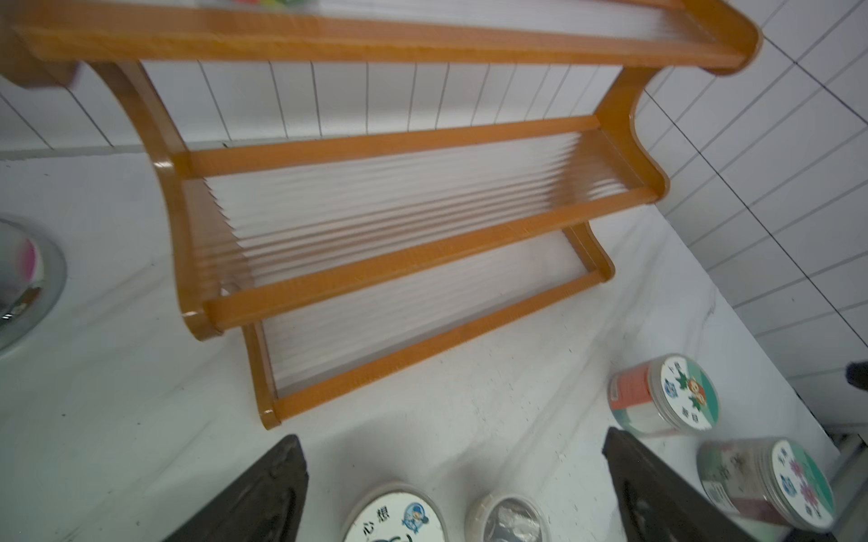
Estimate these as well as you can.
Tell me whether the jaws would still fall short of the container at column 661, row 394 once pushed 3 inches along their axis. Answer: yes
Looking at the gripper, is the container at column 661, row 394 off to its left or its right? Answer: right
